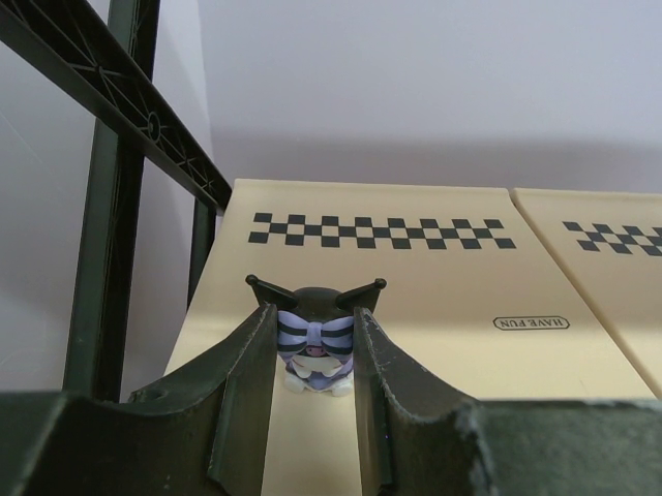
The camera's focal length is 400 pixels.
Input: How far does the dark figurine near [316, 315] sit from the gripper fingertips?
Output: 0.1 centimetres.
